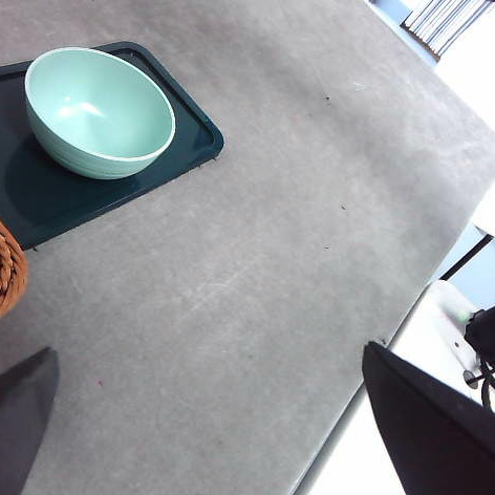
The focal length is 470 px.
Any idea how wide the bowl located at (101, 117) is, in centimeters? Roughly 12.2 cm.
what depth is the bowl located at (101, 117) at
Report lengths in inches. Roughly 17.6 in.
